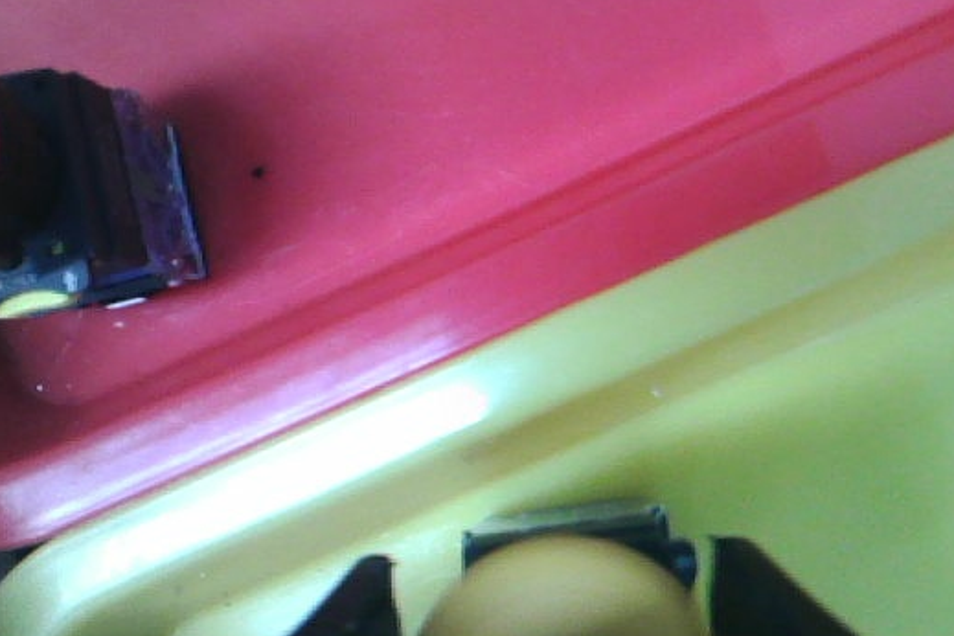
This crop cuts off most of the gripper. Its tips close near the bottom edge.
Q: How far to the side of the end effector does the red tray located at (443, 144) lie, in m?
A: left 0.024
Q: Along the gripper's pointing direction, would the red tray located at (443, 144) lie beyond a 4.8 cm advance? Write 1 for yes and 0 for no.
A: 1
